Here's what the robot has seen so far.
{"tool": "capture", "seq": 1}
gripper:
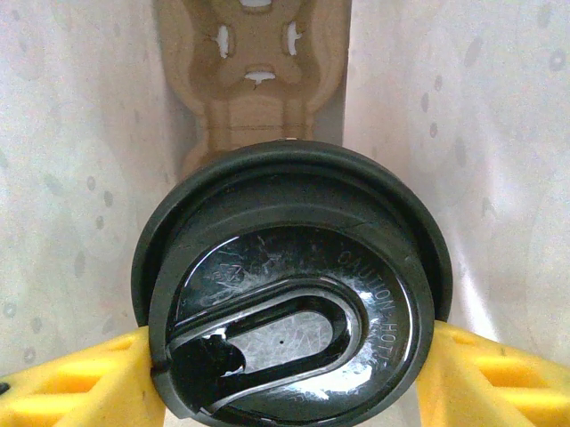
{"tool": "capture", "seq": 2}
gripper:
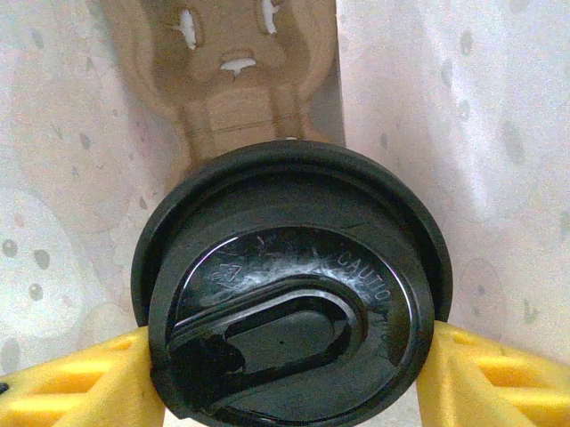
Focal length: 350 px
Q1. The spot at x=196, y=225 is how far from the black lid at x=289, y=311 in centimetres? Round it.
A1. 3

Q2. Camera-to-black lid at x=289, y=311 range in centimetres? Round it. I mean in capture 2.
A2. 8

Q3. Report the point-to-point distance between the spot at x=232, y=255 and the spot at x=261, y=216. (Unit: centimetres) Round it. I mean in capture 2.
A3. 1

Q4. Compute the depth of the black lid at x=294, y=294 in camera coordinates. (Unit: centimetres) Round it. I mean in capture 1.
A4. 8

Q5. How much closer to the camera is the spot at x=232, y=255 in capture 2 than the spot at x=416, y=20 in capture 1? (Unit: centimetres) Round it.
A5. 13

